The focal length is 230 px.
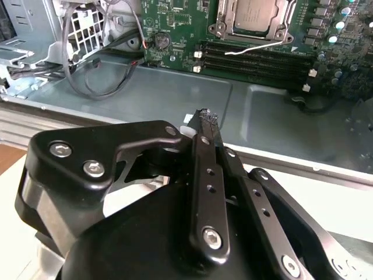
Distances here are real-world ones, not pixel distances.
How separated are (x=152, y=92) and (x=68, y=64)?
109 mm

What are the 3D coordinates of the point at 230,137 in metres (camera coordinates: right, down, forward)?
(0.046, -0.001, 0.237)

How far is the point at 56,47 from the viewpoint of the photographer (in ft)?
0.880

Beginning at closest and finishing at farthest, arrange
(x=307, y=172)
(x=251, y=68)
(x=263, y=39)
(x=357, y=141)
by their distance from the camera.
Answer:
(x=307, y=172) → (x=357, y=141) → (x=263, y=39) → (x=251, y=68)

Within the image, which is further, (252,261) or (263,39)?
(263,39)

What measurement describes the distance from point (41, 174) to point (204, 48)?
271 mm

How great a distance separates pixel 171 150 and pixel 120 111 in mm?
161

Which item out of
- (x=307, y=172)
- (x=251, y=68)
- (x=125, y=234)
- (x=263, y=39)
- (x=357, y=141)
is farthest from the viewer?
(x=251, y=68)

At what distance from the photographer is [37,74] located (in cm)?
27.3

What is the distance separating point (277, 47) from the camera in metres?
0.279

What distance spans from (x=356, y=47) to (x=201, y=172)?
27.5 cm

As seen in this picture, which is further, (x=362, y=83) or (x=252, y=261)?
(x=362, y=83)

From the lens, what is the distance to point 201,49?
294mm

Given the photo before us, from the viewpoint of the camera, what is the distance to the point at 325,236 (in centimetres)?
8.7

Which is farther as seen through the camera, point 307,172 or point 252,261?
point 307,172

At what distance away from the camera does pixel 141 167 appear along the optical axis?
108 mm

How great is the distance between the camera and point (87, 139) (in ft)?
0.272

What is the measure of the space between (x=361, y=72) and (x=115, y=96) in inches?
11.62

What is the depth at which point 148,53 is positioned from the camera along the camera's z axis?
33.2 centimetres

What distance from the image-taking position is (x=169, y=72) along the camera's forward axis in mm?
332

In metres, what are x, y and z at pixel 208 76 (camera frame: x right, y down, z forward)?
(0.032, -0.089, 0.328)

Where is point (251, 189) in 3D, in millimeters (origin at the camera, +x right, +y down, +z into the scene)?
(27, 21, 93)

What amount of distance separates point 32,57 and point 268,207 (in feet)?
0.883
